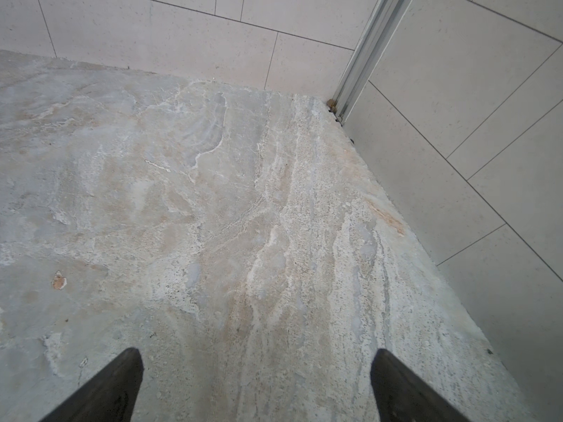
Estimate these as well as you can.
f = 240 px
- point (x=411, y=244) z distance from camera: 283mm.
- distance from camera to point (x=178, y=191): 218mm.
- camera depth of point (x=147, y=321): 142mm.
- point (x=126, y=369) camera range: 73mm.
